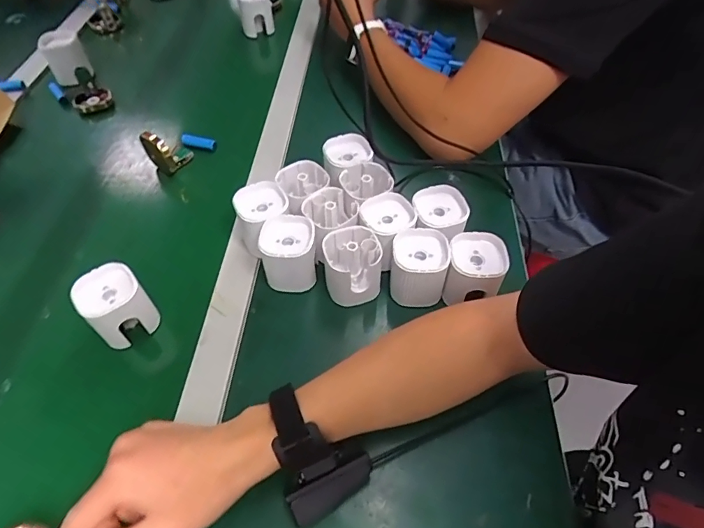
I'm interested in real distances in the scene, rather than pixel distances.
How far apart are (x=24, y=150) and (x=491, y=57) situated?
679mm

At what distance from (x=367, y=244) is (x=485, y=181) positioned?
220mm

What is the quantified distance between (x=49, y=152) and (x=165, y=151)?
0.221 m

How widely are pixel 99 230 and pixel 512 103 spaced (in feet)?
1.806

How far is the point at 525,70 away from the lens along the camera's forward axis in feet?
1.720

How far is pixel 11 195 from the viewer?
0.605m

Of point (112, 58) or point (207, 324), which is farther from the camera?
point (112, 58)

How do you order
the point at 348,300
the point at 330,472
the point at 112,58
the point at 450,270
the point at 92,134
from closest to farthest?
the point at 330,472 < the point at 450,270 < the point at 348,300 < the point at 92,134 < the point at 112,58

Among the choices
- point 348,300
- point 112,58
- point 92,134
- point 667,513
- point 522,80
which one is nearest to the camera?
point 667,513

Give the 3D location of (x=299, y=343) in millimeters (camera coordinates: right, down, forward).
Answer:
(-56, 84, 482)

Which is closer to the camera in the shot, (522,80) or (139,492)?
(139,492)

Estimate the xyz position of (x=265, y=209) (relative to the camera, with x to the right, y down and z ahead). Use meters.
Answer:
(-0.095, -0.060, 0.497)

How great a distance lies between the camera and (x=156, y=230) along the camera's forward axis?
0.621 m

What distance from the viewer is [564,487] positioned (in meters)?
0.365

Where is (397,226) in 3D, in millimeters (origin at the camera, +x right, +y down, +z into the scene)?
(47, -39, 476)

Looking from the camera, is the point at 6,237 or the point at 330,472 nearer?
the point at 330,472

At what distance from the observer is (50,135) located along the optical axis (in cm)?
69.6

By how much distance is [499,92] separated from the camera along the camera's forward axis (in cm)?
56.4

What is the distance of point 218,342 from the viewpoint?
0.450 meters

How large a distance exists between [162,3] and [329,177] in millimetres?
802

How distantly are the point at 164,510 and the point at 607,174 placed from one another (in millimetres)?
738

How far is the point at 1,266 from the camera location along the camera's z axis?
0.545m

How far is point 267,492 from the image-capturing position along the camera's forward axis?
360 mm
